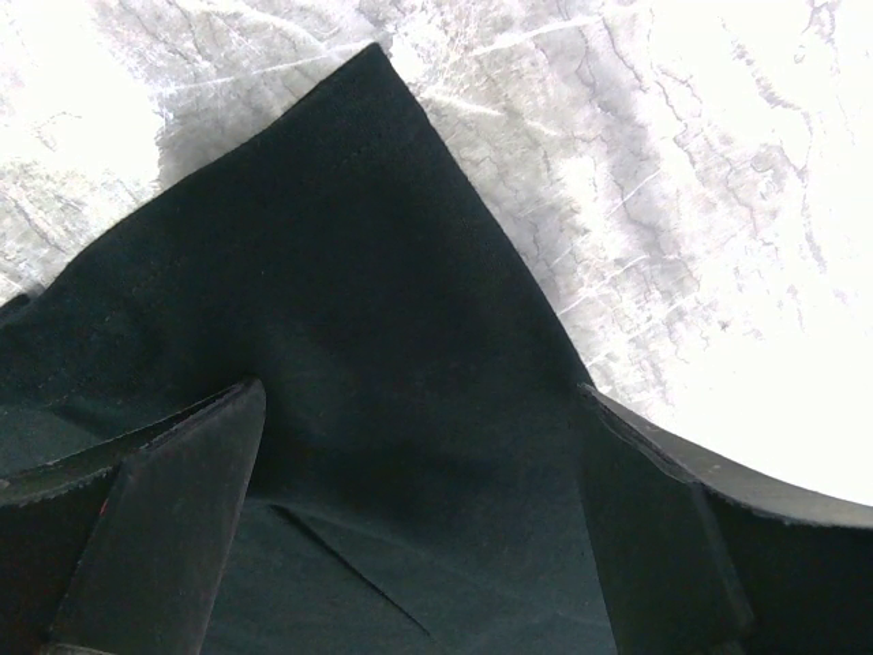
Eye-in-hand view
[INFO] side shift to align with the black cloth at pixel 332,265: Left by 21 mm
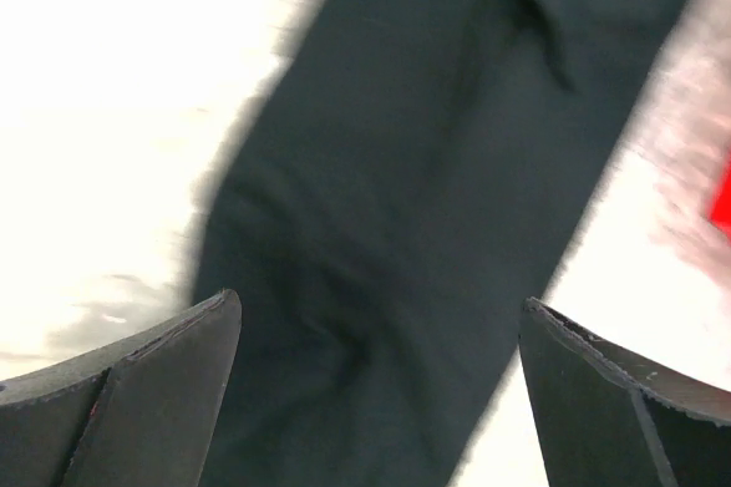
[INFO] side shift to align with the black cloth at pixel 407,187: Right by 11 mm
